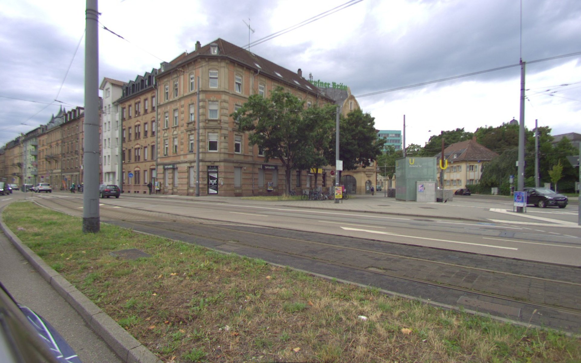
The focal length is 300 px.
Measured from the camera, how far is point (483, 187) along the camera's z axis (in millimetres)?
62159

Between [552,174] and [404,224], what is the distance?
147 ft

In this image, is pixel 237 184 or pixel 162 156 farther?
pixel 162 156

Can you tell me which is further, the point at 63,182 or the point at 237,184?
the point at 63,182

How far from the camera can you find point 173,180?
38151mm

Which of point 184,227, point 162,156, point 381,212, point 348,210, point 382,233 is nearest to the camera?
point 382,233

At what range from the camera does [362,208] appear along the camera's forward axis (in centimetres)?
1982

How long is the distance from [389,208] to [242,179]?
2028 cm

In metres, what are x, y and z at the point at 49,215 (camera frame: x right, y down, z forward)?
(-10.28, 1.49, 13.12)

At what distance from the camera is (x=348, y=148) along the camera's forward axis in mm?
37155

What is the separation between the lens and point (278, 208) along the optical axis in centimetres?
2037

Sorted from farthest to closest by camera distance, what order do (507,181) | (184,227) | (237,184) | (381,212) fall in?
(507,181) > (237,184) > (381,212) > (184,227)

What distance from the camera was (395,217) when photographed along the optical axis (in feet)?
49.8

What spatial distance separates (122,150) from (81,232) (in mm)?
44612

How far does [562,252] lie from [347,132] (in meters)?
32.3

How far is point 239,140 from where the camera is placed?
3600 cm

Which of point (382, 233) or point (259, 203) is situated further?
point (259, 203)

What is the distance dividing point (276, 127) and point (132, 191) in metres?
27.9

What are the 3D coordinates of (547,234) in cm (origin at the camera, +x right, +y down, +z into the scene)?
(875, 174, 1009)

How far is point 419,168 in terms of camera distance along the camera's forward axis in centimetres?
2830

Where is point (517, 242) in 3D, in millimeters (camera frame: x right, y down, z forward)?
(6348, 1654, 8266)

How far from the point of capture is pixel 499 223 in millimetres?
13630

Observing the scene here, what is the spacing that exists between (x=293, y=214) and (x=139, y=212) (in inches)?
322
